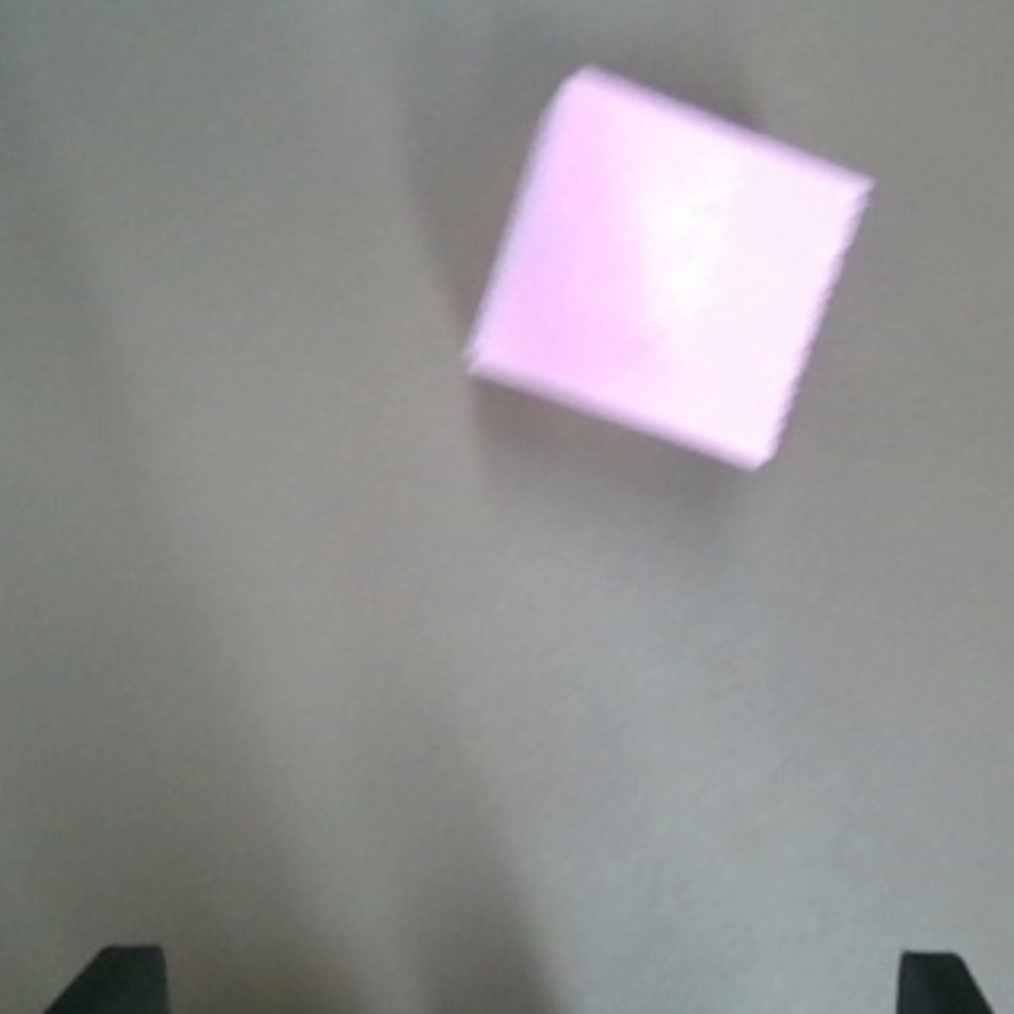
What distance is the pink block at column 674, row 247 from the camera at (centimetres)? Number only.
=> 24.5
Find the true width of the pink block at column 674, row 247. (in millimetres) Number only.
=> 65
